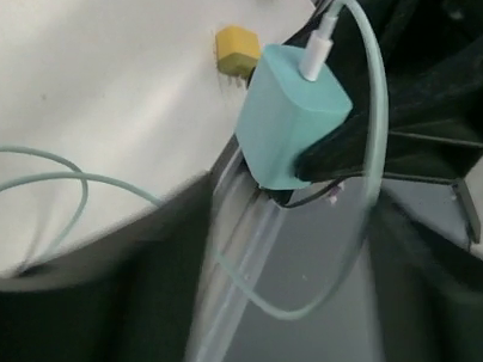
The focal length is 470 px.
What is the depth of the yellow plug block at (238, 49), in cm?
47.0
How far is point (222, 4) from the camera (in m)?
0.498
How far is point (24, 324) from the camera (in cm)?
5.3
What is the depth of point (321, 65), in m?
0.177
